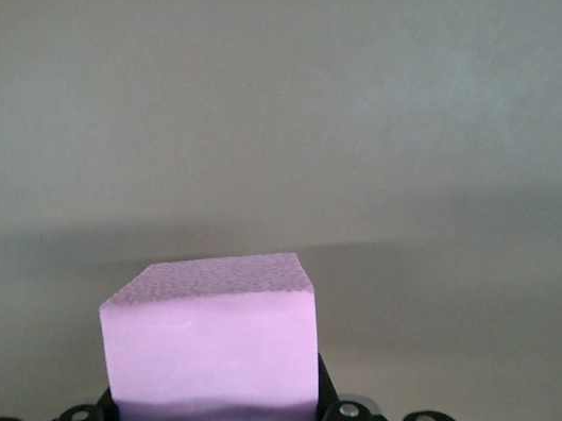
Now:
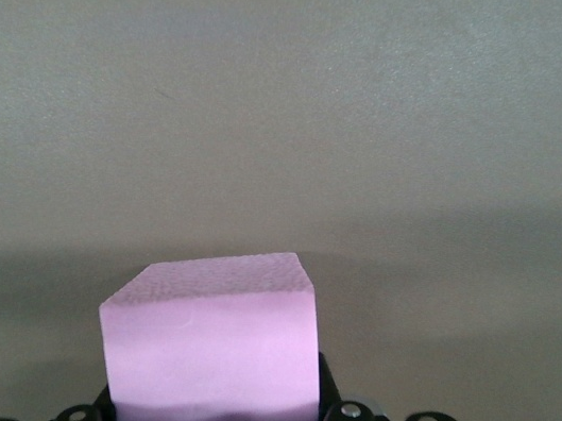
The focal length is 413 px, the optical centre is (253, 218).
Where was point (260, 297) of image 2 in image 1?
moved
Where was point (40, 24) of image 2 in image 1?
[39, 316]
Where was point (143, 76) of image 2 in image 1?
hidden
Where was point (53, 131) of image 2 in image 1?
[48, 381]
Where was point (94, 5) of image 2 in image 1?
[73, 306]
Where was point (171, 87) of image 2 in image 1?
hidden
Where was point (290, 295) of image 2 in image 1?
moved
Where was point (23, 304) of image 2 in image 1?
out of view
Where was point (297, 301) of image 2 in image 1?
moved
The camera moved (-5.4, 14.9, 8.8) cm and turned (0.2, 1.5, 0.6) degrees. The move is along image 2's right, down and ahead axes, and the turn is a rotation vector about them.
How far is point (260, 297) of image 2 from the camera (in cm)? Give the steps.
Match in image 1: it moved, so can't triangulate
Depth by eye ~ 11.0 cm
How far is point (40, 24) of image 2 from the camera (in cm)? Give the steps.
Match in image 1: (39, 316)
Lens distortion: small
Corrected for the turn = (39, 316) rotated by (-0.2, -1.5, -0.6) degrees = (26, 321)
Shift in y = 321 - 24 = 297 px
Pixels from centre = 321 - 218 = 103 px
Depth = (focal length * move down - pixels from centre * move ahead) / shift = (413 * 14.9 - 103 * 8.8) / 297 = (6153.7 - 906.4) / 297 = 5247.3 / 297 = 17.7 cm
